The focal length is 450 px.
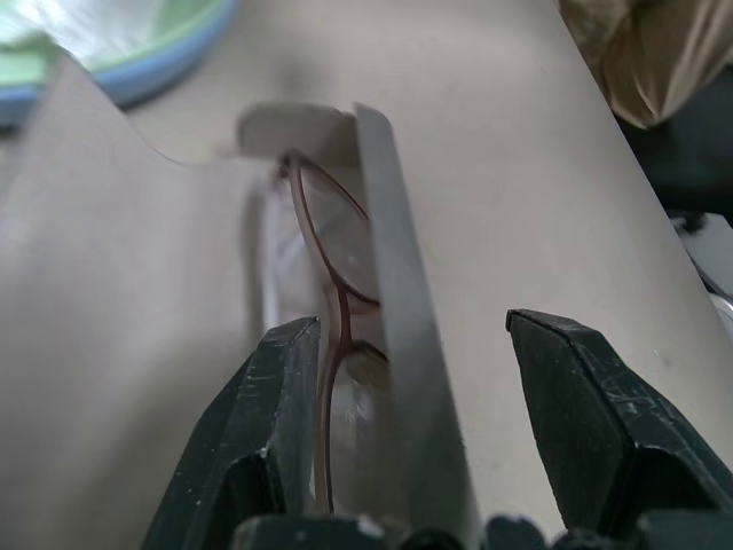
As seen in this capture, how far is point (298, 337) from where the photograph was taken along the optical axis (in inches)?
3.30

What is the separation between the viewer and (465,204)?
0.21 meters

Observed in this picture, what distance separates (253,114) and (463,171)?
0.10m

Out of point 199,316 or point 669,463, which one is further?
point 199,316

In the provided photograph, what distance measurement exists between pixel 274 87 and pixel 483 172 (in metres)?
0.11

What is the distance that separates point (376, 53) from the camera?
0.26m

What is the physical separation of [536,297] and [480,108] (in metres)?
0.12

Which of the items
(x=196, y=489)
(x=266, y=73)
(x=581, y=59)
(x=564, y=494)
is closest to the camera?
(x=196, y=489)

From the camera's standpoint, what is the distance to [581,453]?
0.07m

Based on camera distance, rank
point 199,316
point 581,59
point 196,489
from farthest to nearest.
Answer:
1. point 581,59
2. point 199,316
3. point 196,489

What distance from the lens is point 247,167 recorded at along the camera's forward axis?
0.567ft

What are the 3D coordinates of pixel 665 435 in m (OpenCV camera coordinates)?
(0.041, 0.022, 0.062)

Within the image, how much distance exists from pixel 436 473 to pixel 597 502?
0.03 metres

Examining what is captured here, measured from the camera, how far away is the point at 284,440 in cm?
6.6

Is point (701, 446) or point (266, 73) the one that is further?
point (266, 73)

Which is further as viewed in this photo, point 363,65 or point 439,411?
point 363,65

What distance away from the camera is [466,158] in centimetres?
22.5

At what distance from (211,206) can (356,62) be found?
137 mm

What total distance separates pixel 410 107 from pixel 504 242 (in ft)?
0.30

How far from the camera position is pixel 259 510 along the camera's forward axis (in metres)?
0.06

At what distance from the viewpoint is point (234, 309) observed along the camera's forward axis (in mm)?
143

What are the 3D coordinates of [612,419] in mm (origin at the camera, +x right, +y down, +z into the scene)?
(35, 21, 64)

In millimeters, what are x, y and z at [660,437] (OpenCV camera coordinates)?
(40, 22, 61)
